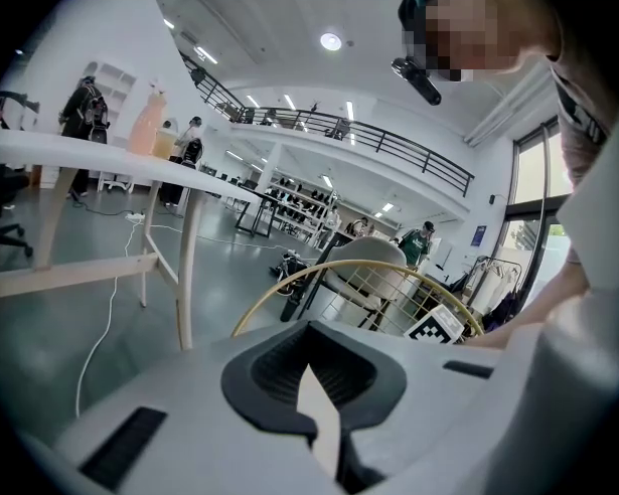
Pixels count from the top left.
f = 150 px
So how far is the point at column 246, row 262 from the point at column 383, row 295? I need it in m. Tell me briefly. Straight line: 1.42 m.
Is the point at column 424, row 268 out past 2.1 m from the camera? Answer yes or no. Yes
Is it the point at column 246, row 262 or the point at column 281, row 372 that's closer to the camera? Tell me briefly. Going with the point at column 281, row 372.
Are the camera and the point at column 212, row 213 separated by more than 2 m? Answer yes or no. Yes
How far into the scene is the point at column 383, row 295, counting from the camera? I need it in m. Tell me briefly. Maybe 0.73 m.
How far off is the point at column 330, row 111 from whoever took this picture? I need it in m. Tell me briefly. Looks like 3.91 m.
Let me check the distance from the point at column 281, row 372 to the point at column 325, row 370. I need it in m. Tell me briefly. It comes to 0.03 m.
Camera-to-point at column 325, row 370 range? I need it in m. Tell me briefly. Maybe 0.08 m.
